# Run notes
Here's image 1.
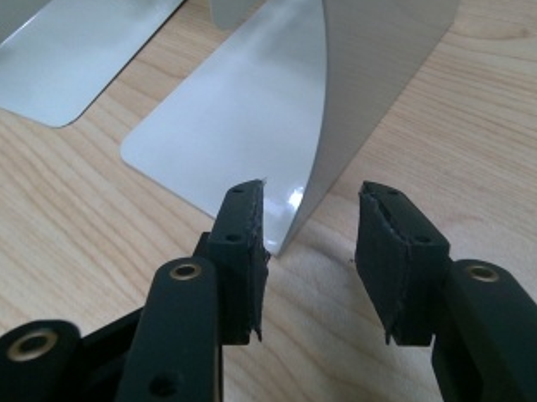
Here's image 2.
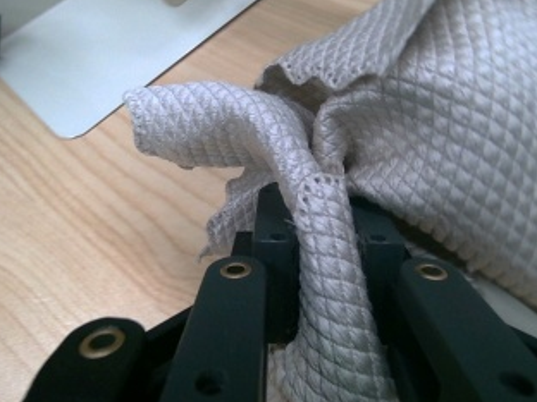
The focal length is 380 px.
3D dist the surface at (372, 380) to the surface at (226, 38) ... 0.157 meters
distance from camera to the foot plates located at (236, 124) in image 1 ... 0.154 meters
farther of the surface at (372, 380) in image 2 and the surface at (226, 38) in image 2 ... the surface at (226, 38) in image 2
